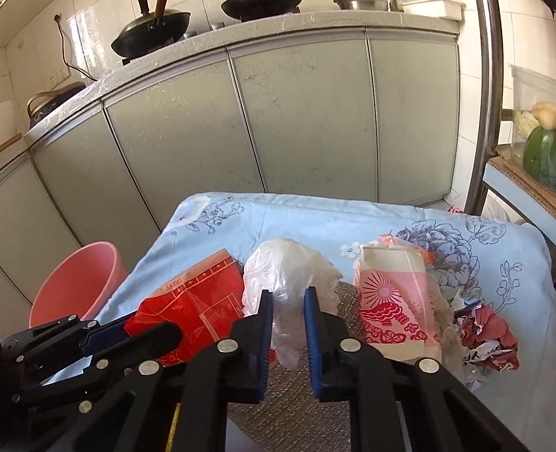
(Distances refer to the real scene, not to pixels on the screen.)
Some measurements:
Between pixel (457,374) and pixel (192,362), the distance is 157 millimeters.
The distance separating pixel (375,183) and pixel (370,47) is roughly 482 millimeters.
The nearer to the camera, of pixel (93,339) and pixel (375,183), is pixel (93,339).
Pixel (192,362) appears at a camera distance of 71 millimeters.
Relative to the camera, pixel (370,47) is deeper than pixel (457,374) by 483 millimeters.
